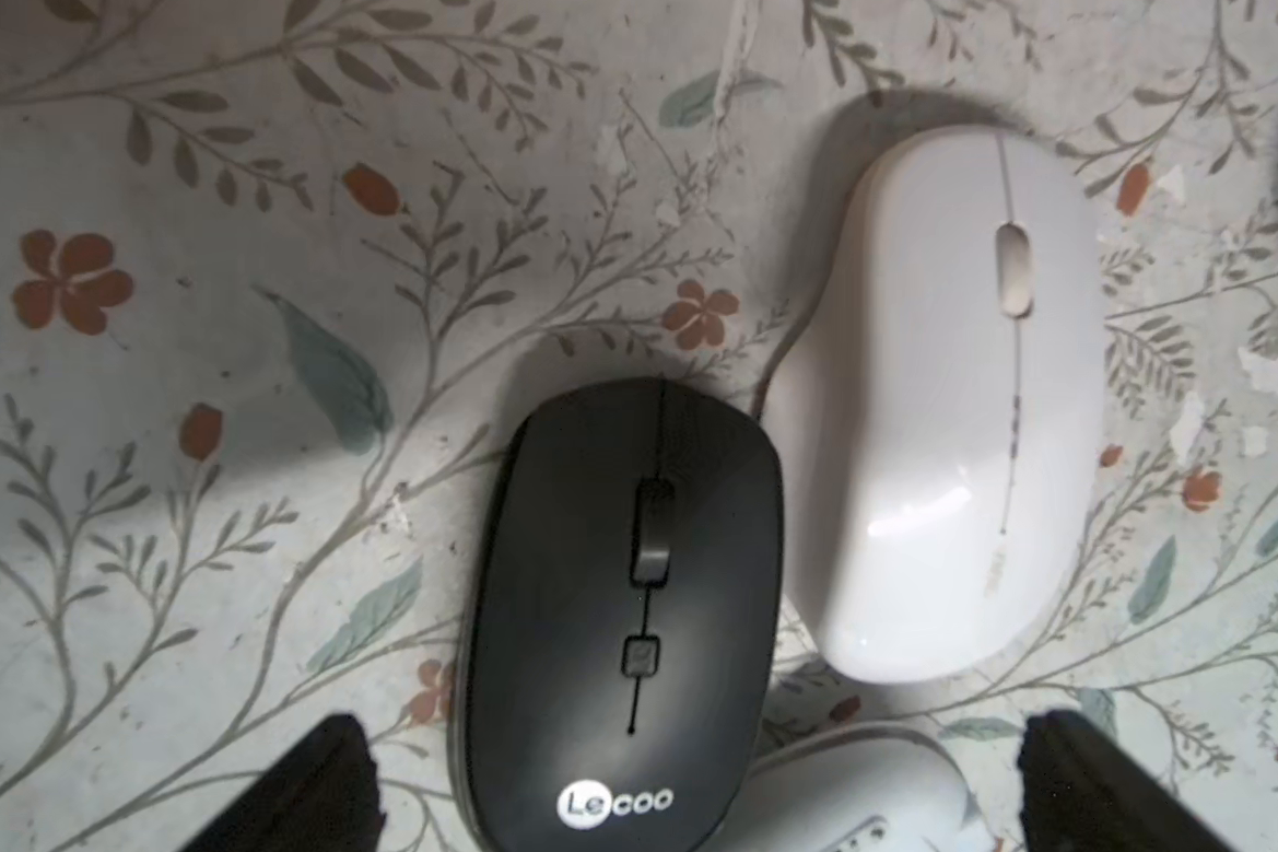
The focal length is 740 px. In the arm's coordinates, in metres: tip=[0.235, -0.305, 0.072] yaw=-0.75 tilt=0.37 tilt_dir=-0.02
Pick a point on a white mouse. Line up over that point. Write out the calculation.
White mouse: pixel (936, 395)
Spot straight below the gripper: (637, 602)
Error right in the image ≈ 0.053 m
Error up in the image ≈ 0.031 m
Image right, in the arm's axes = (cos(yaw), sin(yaw)) = (cos(-0.75), sin(-0.75)) = (0.732, -0.682)
Image up, in the arm's axes = (-sin(yaw), cos(yaw)) = (0.682, 0.732)
Move = error right · image right + error up · image up = 0.053 · (0.732, -0.682) + 0.031 · (0.682, 0.732) = (0.060, -0.013) m
Goal = tip + move = (0.235, -0.305) + (0.060, -0.013) = (0.295, -0.318) m
Distance to move = √(0.060² + (-0.013)²) = 0.061 m
Lined up before the move (within 0.02 m)? 0.061 ≥ 0.02, so no
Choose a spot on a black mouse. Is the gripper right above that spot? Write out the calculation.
Black mouse: pixel (616, 645)
Spot straight below the gripper: (637, 602)
Error right in the image ≈ -0.004 m
Error up in the image ≈ -0.006 m
Image right, in the arm's axes = (cos(yaw), sin(yaw)) = (cos(-0.75), sin(-0.75)) = (0.732, -0.682)
Image up, in the arm's axes = (-sin(yaw), cos(yaw)) = (0.682, 0.732)
Move = error right · image right + error up · image up = -0.004 · (0.732, -0.682) + (-0.006) · (0.682, 0.732) = (-0.007, -0.002) m
Goal = tip + move = (0.235, -0.305) + (-0.007, -0.002) = (0.228, -0.307) m
Distance to move = √((-0.007)² + (-0.002)²) = 0.007 m
Lined up (within 0.02 m)? 0.007 < 0.02, so yes
